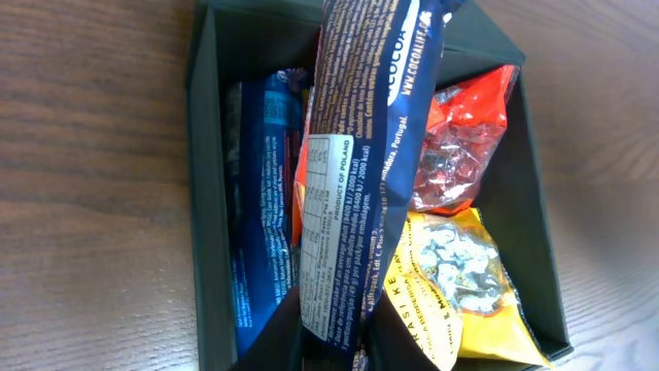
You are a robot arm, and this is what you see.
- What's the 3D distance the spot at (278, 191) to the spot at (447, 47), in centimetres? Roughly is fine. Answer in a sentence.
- From the spot at (278, 191) to the spot at (447, 47) it is 12 centimeters.
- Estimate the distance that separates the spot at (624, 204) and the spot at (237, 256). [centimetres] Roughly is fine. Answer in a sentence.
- The spot at (624, 204) and the spot at (237, 256) are 49 centimeters apart.
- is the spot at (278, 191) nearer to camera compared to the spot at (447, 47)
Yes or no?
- yes
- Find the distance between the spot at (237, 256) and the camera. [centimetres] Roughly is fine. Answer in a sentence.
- Looking through the camera, the spot at (237, 256) is about 16 centimeters away.
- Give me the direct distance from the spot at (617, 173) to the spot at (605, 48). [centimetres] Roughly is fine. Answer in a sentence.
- The spot at (617, 173) and the spot at (605, 48) sit about 18 centimeters from each other.
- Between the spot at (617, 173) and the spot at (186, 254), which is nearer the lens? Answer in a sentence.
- In this photo, of the spot at (186, 254) and the spot at (617, 173), the one closer to the camera is the spot at (186, 254).
